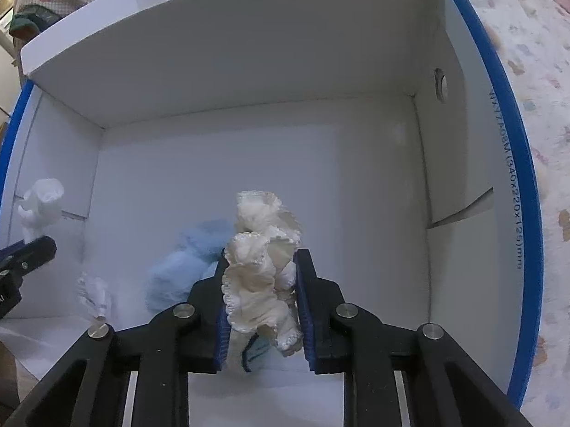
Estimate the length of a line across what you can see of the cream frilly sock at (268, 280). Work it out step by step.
Actual span ≈ 2.6 cm
Opposite edges: (221, 281), (295, 280)
Apparent span = √((295 − 221)² + (281 − 280)²) = 74 px
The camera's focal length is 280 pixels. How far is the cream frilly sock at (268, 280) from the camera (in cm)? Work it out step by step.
Depth = focal length × actual span / apparent span = 280 × 2.6 / 74 = 9.8 cm
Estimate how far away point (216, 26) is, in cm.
15.4
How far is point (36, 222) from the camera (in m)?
0.151
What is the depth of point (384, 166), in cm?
19.6
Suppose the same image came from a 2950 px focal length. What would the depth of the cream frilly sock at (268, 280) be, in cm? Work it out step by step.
Depth = focal length × actual span / apparent span = 2950 × 2.6 / 74 = 103.6 cm
